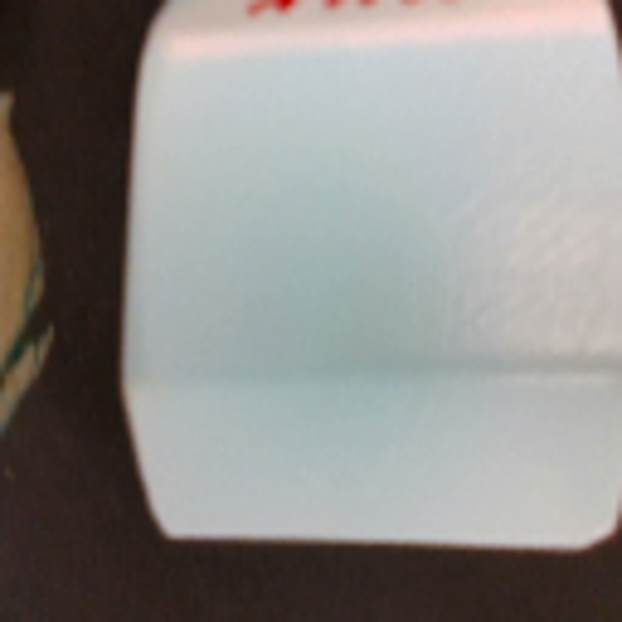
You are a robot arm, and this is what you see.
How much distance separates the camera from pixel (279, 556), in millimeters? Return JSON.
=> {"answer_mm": 178}
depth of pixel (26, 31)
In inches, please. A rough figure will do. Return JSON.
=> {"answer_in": 4}
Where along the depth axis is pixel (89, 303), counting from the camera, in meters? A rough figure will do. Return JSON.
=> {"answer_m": 0.14}
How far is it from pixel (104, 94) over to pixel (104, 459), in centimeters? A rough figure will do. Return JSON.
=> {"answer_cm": 7}
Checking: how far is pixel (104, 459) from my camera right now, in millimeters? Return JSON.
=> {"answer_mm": 158}
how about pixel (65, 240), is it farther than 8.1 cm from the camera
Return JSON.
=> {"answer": true}
